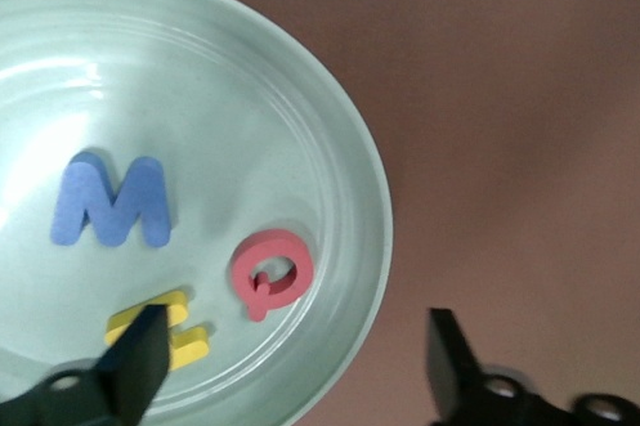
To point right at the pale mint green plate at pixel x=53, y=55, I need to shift 8 centimeters to the left and 9 centimeters up.
